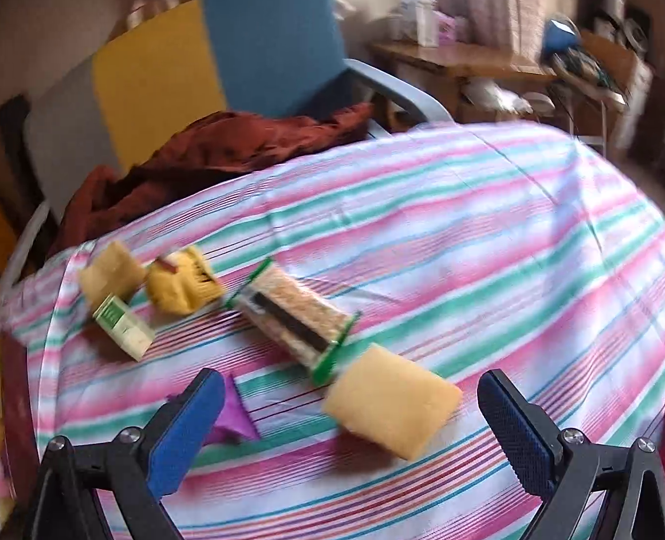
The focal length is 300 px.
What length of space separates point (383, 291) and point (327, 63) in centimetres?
80.7

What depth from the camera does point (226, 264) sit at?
0.30 m

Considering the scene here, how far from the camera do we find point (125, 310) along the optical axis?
0.24 meters

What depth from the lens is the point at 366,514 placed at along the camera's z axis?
5.59 inches

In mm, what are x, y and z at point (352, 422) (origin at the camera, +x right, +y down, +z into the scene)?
(10, 85, 153)

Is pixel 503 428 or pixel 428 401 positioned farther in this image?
pixel 428 401

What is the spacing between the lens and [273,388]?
0.692ft

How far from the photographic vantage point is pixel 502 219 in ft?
0.93

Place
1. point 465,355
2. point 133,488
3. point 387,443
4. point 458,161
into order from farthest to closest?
point 458,161, point 465,355, point 387,443, point 133,488

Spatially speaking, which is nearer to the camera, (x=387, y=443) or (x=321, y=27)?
(x=387, y=443)

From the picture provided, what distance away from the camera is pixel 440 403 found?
15.3 centimetres

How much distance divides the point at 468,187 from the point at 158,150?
530mm

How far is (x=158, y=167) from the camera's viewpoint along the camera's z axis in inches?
17.78

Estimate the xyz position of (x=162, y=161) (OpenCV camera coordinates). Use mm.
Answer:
(-309, -198, 462)

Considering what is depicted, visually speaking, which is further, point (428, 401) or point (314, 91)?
point (314, 91)

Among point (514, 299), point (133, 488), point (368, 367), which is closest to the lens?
point (133, 488)

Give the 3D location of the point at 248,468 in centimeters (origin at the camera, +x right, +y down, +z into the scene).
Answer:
(-6.0, 13.5, 17.1)

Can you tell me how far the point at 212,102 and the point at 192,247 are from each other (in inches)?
27.07

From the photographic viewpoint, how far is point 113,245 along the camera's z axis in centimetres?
26.7

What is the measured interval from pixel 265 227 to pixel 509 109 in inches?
34.72

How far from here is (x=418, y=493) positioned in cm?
14.6

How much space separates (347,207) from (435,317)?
0.16 m

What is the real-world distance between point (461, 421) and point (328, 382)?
98 mm
